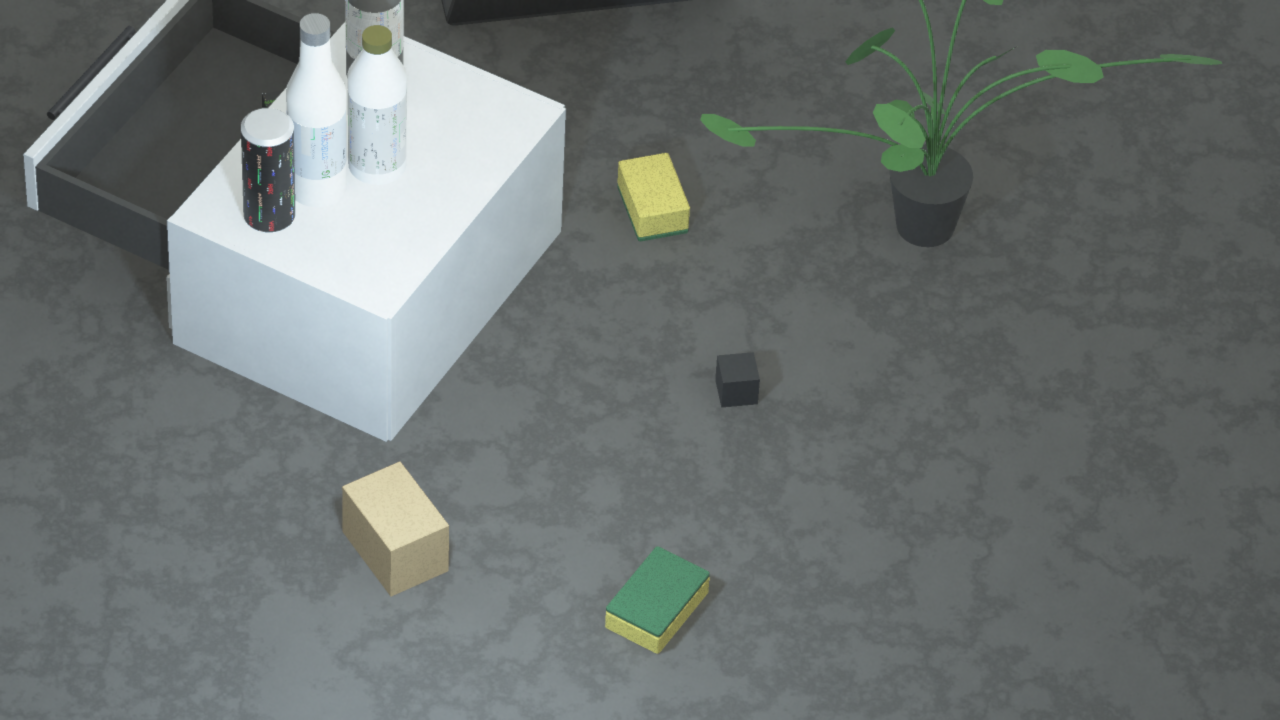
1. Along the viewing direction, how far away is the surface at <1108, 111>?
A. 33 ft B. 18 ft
B. 18 ft
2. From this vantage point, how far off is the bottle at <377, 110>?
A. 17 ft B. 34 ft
A. 17 ft
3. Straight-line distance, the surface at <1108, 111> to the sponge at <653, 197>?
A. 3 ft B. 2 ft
B. 2 ft
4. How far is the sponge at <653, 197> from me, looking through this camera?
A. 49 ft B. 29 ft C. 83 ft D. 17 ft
D. 17 ft
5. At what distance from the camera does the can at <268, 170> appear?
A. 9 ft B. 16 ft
B. 16 ft
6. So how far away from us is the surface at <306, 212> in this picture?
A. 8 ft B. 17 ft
B. 17 ft
